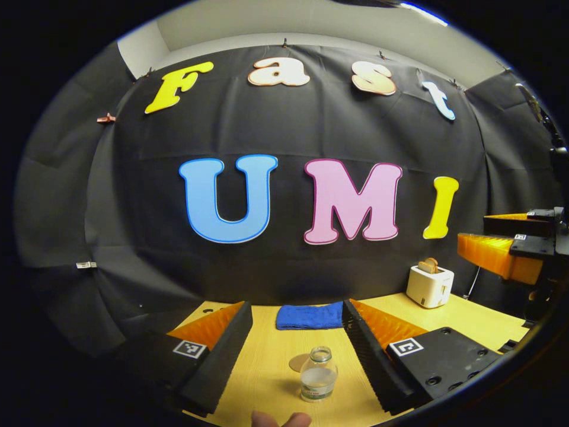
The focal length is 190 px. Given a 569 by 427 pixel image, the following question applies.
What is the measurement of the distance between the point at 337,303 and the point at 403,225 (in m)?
0.440

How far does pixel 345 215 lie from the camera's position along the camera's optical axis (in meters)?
0.604

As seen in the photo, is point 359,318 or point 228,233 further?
point 228,233

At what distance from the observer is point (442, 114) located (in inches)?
21.74

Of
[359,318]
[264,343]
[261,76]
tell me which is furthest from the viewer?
[261,76]

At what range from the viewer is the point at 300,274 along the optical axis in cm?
65.8

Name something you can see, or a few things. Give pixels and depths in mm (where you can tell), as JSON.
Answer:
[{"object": "water bottle", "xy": [318, 375]}, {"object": "round tan coaster", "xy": [299, 362], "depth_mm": 374}, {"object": "folded blue cloth", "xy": [310, 316], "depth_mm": 611}, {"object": "white toaster", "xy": [430, 286], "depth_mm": 528}, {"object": "table", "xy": [266, 367]}]

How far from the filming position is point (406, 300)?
64.4cm

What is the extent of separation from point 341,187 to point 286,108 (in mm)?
357

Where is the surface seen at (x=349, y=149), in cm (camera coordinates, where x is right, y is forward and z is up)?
(21.2, 57.8, 24.1)

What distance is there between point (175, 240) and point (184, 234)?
49 millimetres

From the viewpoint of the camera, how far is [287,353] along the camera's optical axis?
420 mm

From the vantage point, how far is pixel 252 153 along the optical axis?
573mm

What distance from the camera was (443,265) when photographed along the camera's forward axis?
0.665 m

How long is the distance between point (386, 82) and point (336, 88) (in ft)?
0.863

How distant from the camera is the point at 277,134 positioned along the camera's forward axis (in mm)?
568

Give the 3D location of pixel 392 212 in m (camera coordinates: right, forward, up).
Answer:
(0.385, 0.611, 0.005)

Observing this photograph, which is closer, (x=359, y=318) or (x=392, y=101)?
(x=359, y=318)
